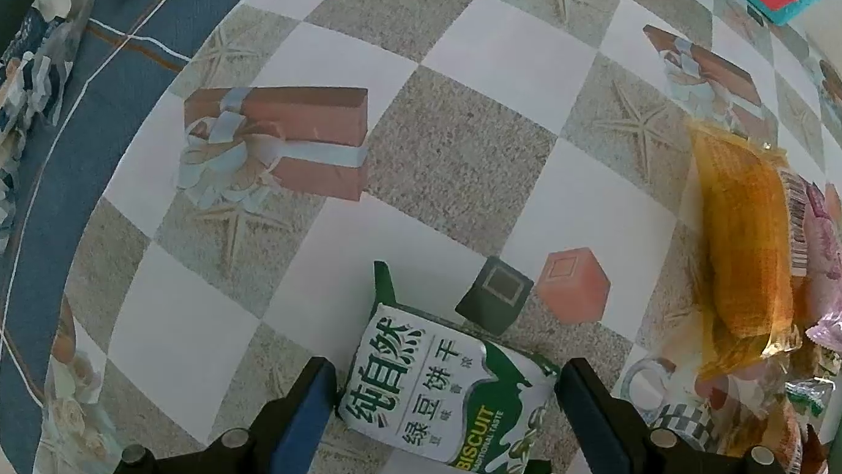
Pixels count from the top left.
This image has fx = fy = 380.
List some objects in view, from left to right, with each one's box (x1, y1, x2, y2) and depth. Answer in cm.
dark green cube: [456, 256, 534, 336], 13.6 cm
pink cube: [536, 248, 610, 324], 13.9 cm
orange snack packet: [687, 119, 807, 377], 11.2 cm

